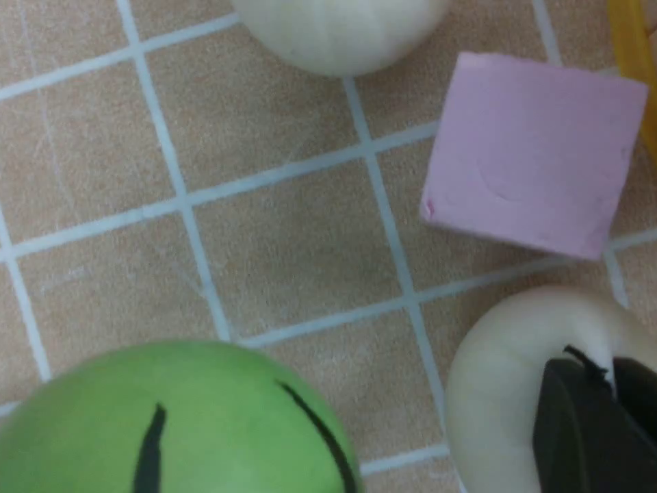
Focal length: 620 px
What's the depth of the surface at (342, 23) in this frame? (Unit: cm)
around 12.5 cm

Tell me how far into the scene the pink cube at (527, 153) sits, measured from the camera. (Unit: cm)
around 11.4 cm

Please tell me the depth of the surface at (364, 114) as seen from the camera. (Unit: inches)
around 6.0 in

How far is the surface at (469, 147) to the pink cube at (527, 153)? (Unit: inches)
around 0.4 in

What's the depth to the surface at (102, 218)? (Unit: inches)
around 6.3 in

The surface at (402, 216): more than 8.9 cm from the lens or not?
yes

